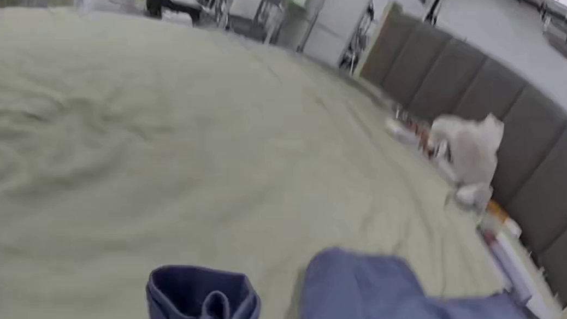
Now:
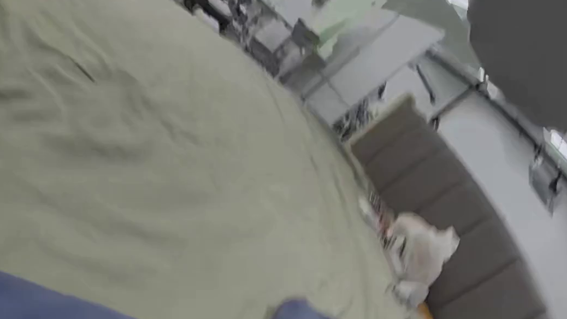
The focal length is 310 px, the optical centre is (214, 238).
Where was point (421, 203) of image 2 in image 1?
[451, 102]
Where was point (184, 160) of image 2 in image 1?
[161, 154]
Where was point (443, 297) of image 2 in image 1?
[509, 188]
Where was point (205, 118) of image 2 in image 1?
[179, 106]
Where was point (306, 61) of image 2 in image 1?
[287, 15]
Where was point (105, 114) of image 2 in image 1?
[64, 146]
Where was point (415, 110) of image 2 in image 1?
[405, 15]
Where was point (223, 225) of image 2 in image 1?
[222, 203]
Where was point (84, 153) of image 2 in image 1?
[48, 191]
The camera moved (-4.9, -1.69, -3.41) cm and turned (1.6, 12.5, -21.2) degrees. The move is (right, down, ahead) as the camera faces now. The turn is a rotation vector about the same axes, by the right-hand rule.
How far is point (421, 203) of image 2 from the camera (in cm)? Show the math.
Same point in image 1: (451, 102)
Lens distortion: too large to triangulate
Depth by eye ≈ 90.8 cm
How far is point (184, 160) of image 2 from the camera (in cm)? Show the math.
Same point in image 1: (161, 154)
Lens distortion: small
Without the rotation = (161, 154) rotated by (-1.6, -12.5, 21.2) degrees = (125, 132)
Disparity in x = 125 − 184 = -59 px
Pixels from centre = 125 − 214 = -89 px
Depth = (focal length × move right − pixels from centre × move ahead) ÷ disparity = (310 × (-4.9) − (-89) × (-3.41)) ÷ (-59) = (-1519 − 303.49) ÷ (-59) = -1822.49 ÷ (-59) = 30.9 cm
